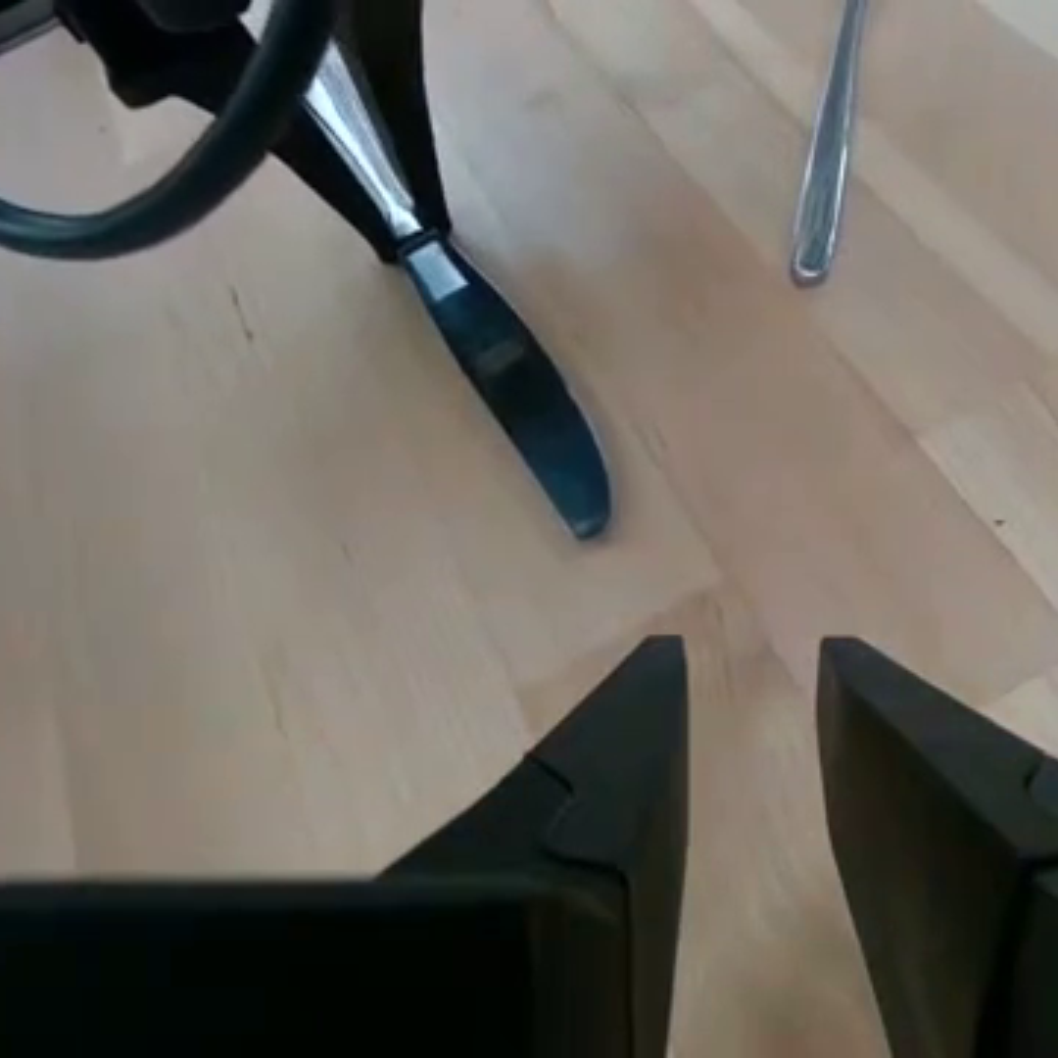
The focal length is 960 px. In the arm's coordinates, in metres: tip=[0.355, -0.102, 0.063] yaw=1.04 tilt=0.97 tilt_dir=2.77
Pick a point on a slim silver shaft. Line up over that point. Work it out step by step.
Slim silver shaft: at (824, 180)
Spot straight below the gripper: (810, 847)
Error right in the image ≈ 0.019 m
Error up in the image ≈ 0.159 m
Image right, in the arm's axes = (cos(yaw), sin(yaw)) = (cos(1.04), sin(1.04)) = (0.506, 0.862)
Image up, in the arm's axes = (-sin(yaw), cos(yaw)) = (-0.862, 0.506)
Move = error right * image right + error up * image up = 0.019 * (0.506, 0.862) + 0.159 * (-0.862, 0.506) = (-0.127, 0.097) m
Target = tip + move = (0.355, -0.102) + (-0.127, 0.097) = (0.228, -0.005) m
Length of the move = sqrt((-0.127)^2 + 0.097^2) = 0.160 m
Already lined up (within 0.02 m)? 0.160 >= 0.02, so no
